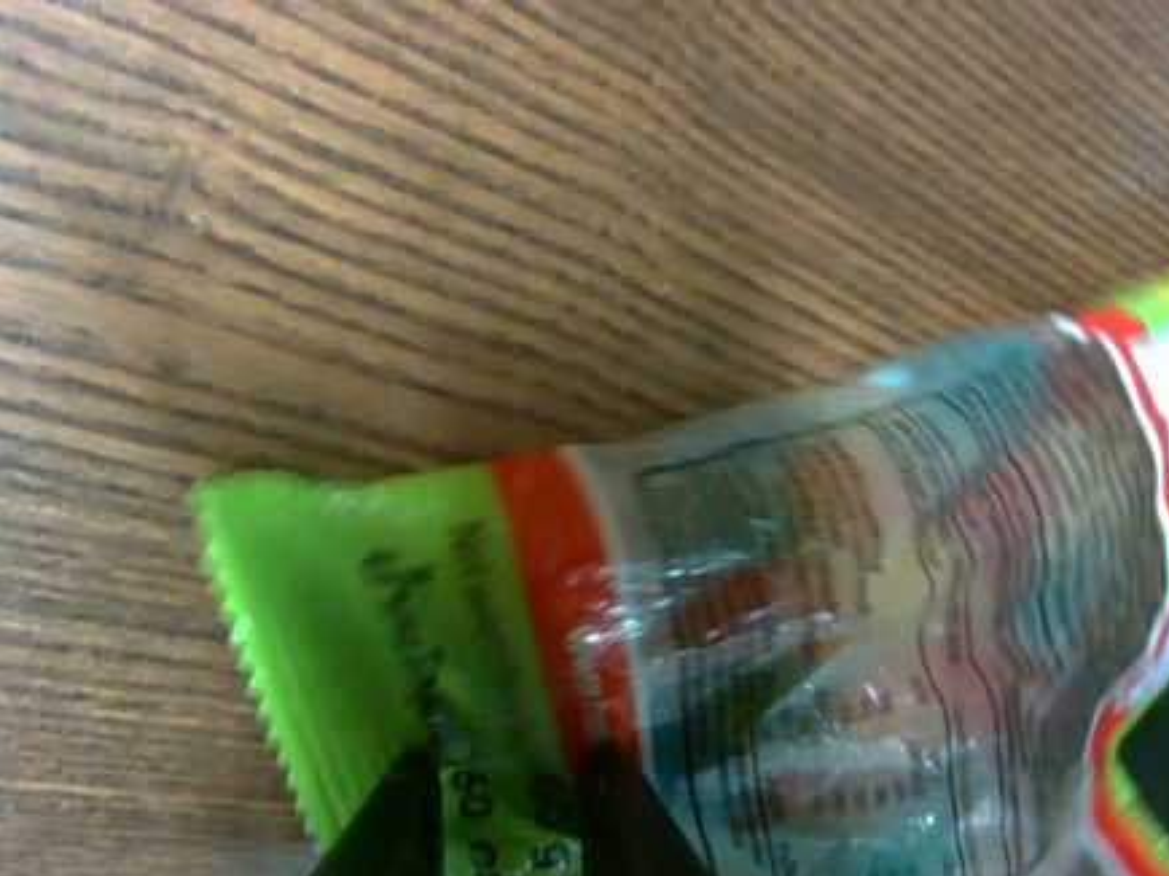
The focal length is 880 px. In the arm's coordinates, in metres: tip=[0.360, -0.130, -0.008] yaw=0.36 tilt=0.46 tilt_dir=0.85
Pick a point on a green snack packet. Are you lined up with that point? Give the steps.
Green snack packet: at (855, 595)
Going straight down, the gripper lands at: (509, 794)
Gap right in the image: about 0.043 m
Gap up in the image: about 0.018 m
Image right, in the arm's axes = (cos(yaw), sin(yaw)) = (cos(0.36), sin(0.36)) = (0.936, 0.352)
Image up, in the arm's axes = (-sin(yaw), cos(yaw)) = (-0.352, 0.936)
Move = gap right * image right + gap up * image up = 0.043 * (0.936, 0.352) + 0.018 * (-0.352, 0.936) = (0.034, 0.032) m
New position = tip + move = (0.360, -0.130) + (0.034, 0.032) = (0.394, -0.098) m
Distance to move = sqrt(0.034^2 + 0.032^2) = 0.047 m
Lined up (within 0.02 m)? 0.047 >= 0.02, so no
